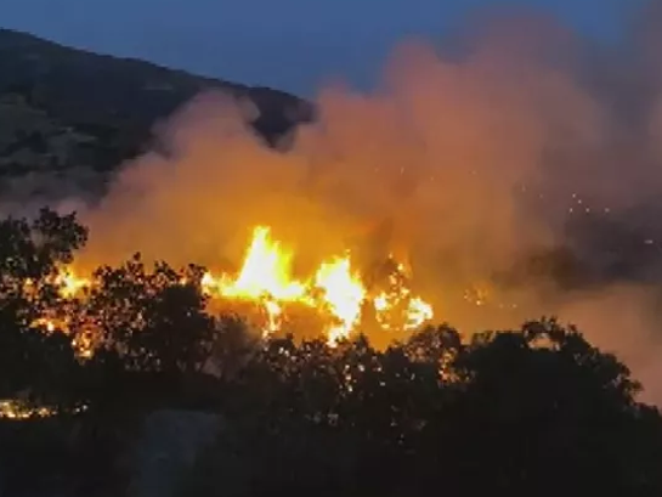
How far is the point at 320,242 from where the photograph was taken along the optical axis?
1693 inches

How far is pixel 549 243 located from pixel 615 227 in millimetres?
4064

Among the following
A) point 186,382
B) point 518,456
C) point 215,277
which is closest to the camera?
point 518,456

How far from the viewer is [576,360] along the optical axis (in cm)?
2303

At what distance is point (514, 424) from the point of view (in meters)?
22.3

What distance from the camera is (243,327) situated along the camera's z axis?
35815 millimetres

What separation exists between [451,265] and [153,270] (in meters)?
15.8

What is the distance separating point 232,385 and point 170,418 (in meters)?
1.48

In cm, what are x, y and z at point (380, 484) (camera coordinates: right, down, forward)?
(71, 337, 2266)

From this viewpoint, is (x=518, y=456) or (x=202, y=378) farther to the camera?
(x=202, y=378)

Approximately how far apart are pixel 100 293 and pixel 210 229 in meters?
17.1

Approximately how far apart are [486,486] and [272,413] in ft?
10.8

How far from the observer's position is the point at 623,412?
22.7m

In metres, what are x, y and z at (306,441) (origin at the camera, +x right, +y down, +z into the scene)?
(-0.34, 2.75, 22.56)

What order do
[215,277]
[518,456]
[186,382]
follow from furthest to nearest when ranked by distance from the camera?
1. [215,277]
2. [186,382]
3. [518,456]

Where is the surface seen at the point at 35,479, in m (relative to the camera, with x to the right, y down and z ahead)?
(-4.67, 3.66, 25.28)

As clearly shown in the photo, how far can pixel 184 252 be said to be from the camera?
148 feet

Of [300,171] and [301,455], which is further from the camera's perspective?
[300,171]

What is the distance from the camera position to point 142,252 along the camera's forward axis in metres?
45.3

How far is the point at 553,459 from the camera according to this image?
863 inches

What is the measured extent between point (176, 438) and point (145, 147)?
4483 cm

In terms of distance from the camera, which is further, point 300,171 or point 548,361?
point 300,171

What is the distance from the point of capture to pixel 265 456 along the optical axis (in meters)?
22.5
